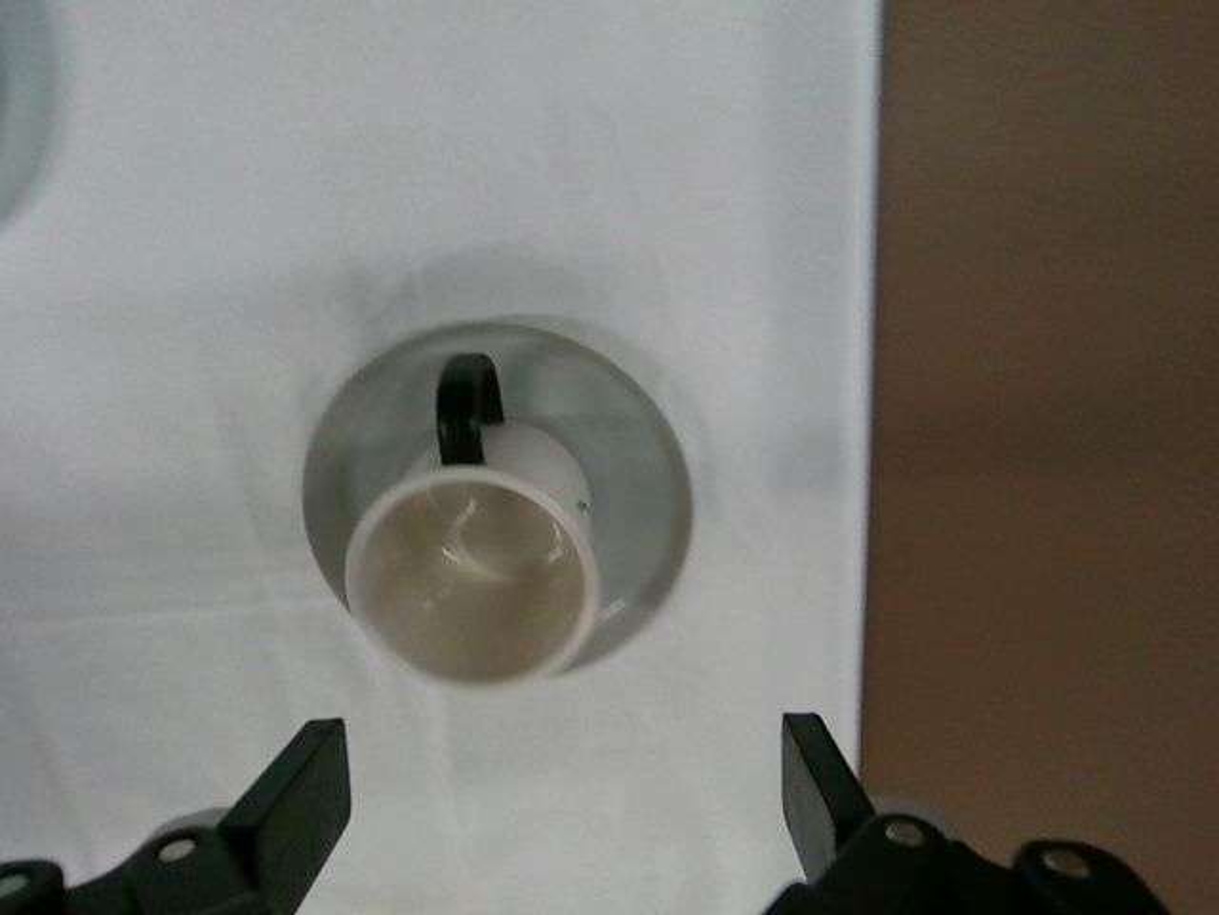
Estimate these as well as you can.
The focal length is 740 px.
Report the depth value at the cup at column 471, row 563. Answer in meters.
It's roughly 0.366 m from the lens.

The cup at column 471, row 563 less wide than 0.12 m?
Yes

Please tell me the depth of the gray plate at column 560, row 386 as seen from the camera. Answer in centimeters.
That's 33.7 cm.

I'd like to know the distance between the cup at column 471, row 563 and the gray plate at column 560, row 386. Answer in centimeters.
10.1 cm or so.

